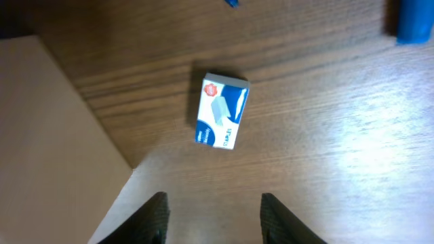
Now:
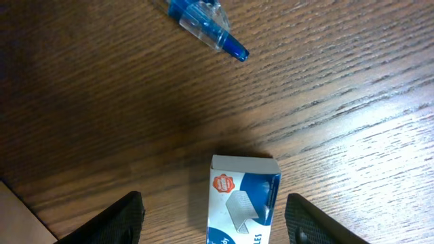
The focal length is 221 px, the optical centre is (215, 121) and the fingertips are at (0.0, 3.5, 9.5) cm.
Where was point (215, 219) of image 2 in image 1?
[202, 114]
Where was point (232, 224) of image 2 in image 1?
[213, 118]
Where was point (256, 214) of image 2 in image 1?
[229, 114]
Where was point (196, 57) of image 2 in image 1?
[203, 1]
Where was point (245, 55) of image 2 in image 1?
[235, 3]
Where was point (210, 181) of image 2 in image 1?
[202, 87]
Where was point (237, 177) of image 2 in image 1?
[220, 87]
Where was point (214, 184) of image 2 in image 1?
[205, 90]
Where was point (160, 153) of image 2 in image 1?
[172, 68]
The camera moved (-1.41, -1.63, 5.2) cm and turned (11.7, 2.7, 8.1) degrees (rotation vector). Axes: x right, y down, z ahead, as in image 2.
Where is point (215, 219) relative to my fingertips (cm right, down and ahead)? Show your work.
In image 1: (202, 114)
Lens distortion: small
Corrected for the turn = (202, 114) rotated by (-11.7, -2.7, -8.1) degrees = (194, 162)
Shift in y = 162 − 219 = -57 px
Pixels from centre = 162 − 121 = 41 px
Depth = (focal length × move down − pixels from centre × move ahead) / shift = (221 × (-1.63) − 41 × 5.2) / (-57) = (-360.23 − 213.2) / (-57) = -573.43 / (-57) = 10.1 cm
Right of the camera = (x − centre x) × depth / focal length = (215 − 215) × 10.1 / 221 = 0.0 cm
Down from the camera = (y − centre y) × depth / focal length = (219 − 121) × 10.1 / 221 = 4.5 cm
From the fingertips = (right, down, depth) − fingertips = (0.0, 4.5, 10.1) − (0.0, 3.5, 9.5) = (0.0, 1.0, 0.6) cm
Between the fingers? maybe
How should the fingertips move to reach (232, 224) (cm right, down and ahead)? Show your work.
In image 1: (213, 118)
Lens distortion: small
Corrected for the turn = (213, 118) rotated by (-11.7, -2.7, -8.1) degrees = (205, 165)
Shift in y = 165 − 224 = -59 px
Pixels from centre = 165 − 121 = 44 px
Depth = (focal length × move down − pixels from centre × move ahead) / shift = (221 × (-1.63) − 44 × 5.2) / (-59) = (-360.23 − 228.8) / (-59) = -589.03 / (-59) = 10.0 cm
Right of the camera = (x − centre x) × depth / focal length = (232 − 215) × 10.0 / 221 = 0.8 cm
Down from the camera = (y − centre y) × depth / focal length = (224 − 121) × 10.0 / 221 = 4.7 cm
From the fingertips = (right, down, depth) − fingertips = (0.8, 4.7, 10.0) − (0.0, 3.5, 9.5) = (0.8, 1.2, 0.5) cm
Between the fingers? maybe
